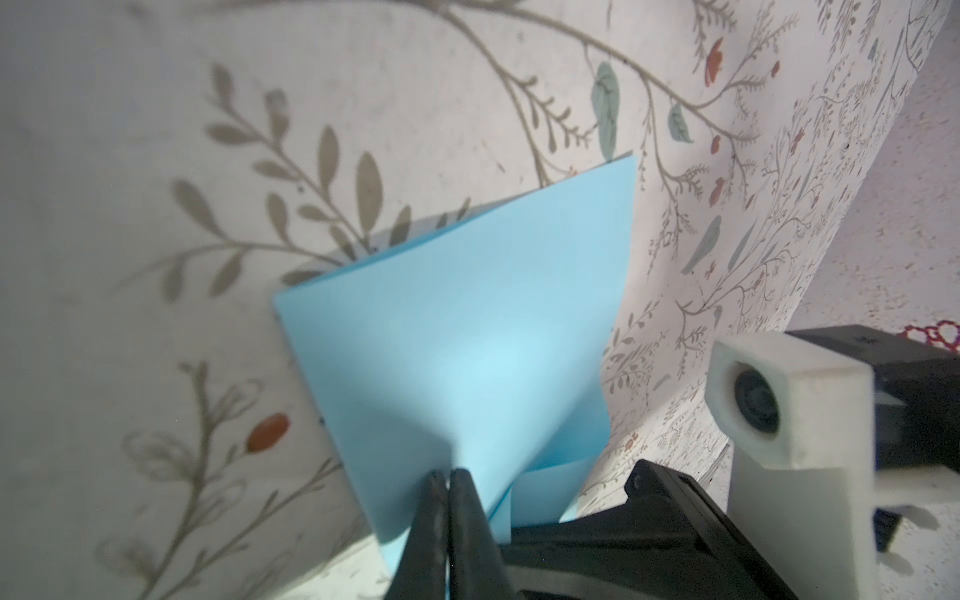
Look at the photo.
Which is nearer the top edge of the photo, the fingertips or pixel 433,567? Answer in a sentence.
The fingertips are closer to the top edge than pixel 433,567.
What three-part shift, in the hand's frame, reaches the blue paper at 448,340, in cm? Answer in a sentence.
Measured from the fingertips in the gripper frame, the blue paper at 448,340 lies 0.0 centimeters to the left, 4.5 centimeters up and 0.3 centimeters forward.
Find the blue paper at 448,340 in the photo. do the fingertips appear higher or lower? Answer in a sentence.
The fingertips are lower in the photo.
